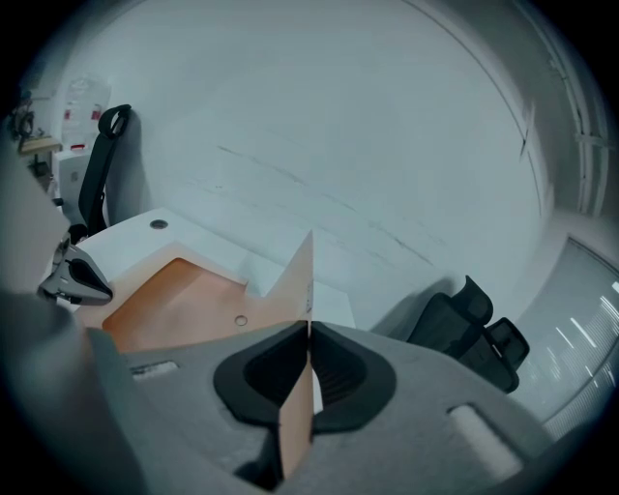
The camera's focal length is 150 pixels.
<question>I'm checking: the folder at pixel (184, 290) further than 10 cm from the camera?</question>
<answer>Yes</answer>
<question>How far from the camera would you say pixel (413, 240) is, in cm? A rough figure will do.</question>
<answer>52 cm</answer>
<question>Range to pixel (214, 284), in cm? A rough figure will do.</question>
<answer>34 cm</answer>
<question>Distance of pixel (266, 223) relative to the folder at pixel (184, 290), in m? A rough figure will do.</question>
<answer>0.33 m</answer>
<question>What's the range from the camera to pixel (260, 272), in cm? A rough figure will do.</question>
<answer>49 cm</answer>
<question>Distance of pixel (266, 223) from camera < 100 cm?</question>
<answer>Yes</answer>
